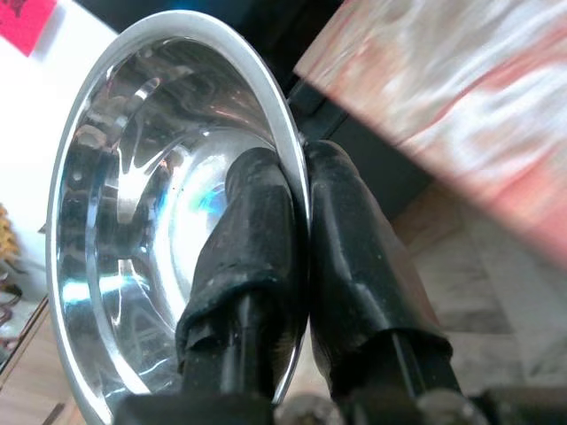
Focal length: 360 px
Input: Is pixel [555, 140] less than 9 centimeters away from where the picture was taken?
Output: no
Input: how far away is pixel [162, 74] from the camera in this shot
In centimeters, please. Reply in plain English.
Output: Relative to the camera, pixel [162, 74] sits at a depth of 13.4 centimeters.
Input: Given pixel [125, 389] and pixel [527, 306], return the one farther from the camera. Reply in plain English.
Output: Comparing how far pixel [125, 389] and pixel [527, 306] are from the camera, the farther is pixel [527, 306].
Input: Judging by depth only, is pixel [505, 274] nearer to the viewer than pixel [210, 23]?
Output: no
Input: Depth estimate for pixel [74, 130], please. In centimeters, please. Reply in plain English.
Output: The camera sees pixel [74, 130] at a depth of 15.2 centimeters.
